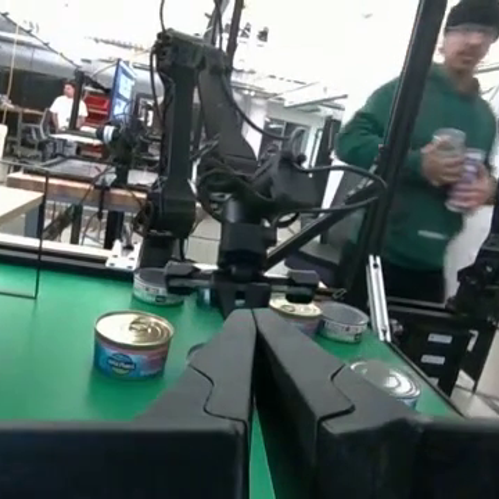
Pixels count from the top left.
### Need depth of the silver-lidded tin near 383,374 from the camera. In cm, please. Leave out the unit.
52.0

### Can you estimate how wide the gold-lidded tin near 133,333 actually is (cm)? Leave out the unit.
7.9

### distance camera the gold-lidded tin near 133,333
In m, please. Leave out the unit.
0.484

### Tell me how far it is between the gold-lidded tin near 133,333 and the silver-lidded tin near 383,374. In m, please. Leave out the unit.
0.290

